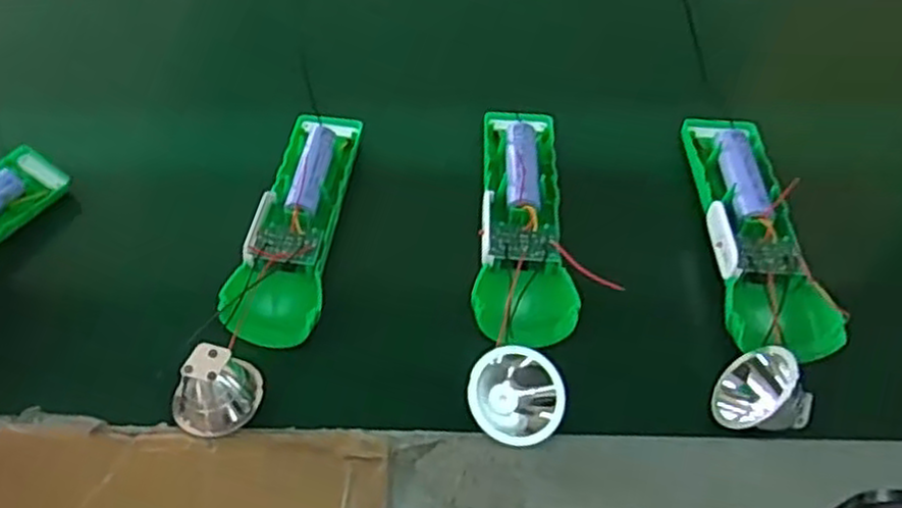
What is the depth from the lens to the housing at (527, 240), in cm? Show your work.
Edges: (533, 113), (524, 346)
Physical size across the view ≈ 12.8 cm
Size in the image = √((533 - 524)² + (346 - 113)²) = 233 px
Focal length ≈ 750 px
Depth = focal length × physical size / size in the image = 750 × 12.8 / 233 = 41.2 cm
